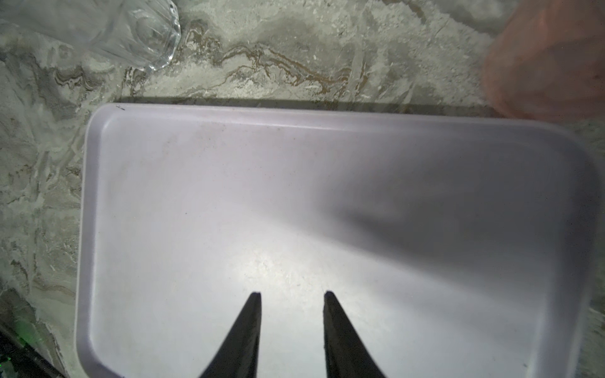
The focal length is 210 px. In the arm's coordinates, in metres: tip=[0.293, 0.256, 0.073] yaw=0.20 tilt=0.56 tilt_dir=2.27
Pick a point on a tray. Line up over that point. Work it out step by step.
Tray: pixel (196, 196)
Going straight down, the gripper lands at: (319, 262)
Gap right in the picture ≈ -0.109 m
Gap up in the picture ≈ 0.043 m
Picture right, in the arm's axes = (cos(yaw), sin(yaw)) = (cos(0.20), sin(0.20)) = (0.980, 0.199)
Picture up, in the arm's axes = (-sin(yaw), cos(yaw)) = (-0.199, 0.980)
Move = gap right * picture right + gap up * picture up = -0.109 * (0.980, 0.199) + 0.043 * (-0.199, 0.980) = (-0.115, 0.020) m
Target = tip + move = (0.293, 0.256) + (-0.115, 0.020) = (0.178, 0.276) m
Length of the move = sqrt((-0.115)^2 + 0.020^2) = 0.117 m
Lined up to begin with (within 0.02 m)? 0.117 >= 0.02, so no
